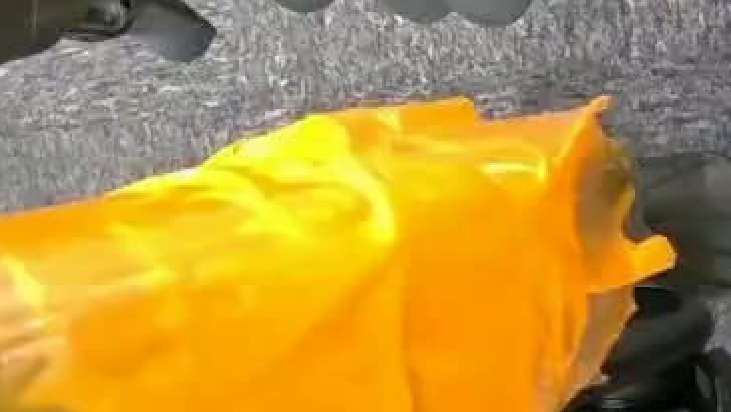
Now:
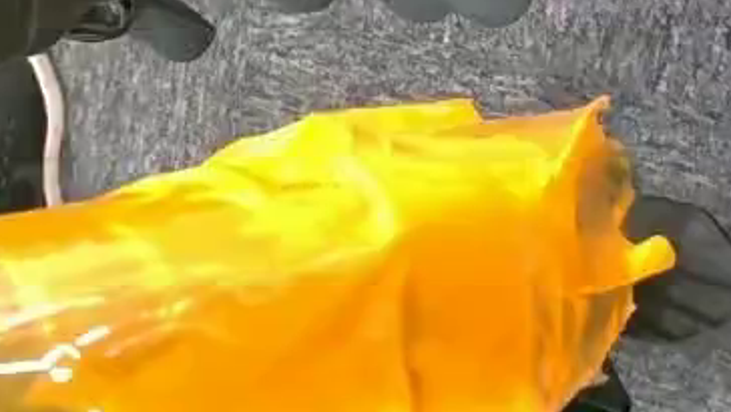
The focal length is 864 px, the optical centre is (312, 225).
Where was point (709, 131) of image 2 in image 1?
[693, 77]
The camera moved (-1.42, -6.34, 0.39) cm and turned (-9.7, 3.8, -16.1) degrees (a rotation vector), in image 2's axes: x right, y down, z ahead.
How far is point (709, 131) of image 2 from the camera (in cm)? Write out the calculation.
In image 1: (693, 77)
Lens distortion: small
Without the rotation = (693, 77) rotated by (9.7, -3.8, 16.1) degrees = (685, 36)
Parallax in y = 36 - 131 = -95 px
Pixels from centre = 36 - 225 = -189 px
Depth = (focal length * move down - pixels from centre * move ahead) / parallax = (864 * (-6.34) - (-189) * 0.39) / (-95) = (-5477.76 - (-73.71)) / (-95) = -5404.05 / (-95) = 56.9 cm
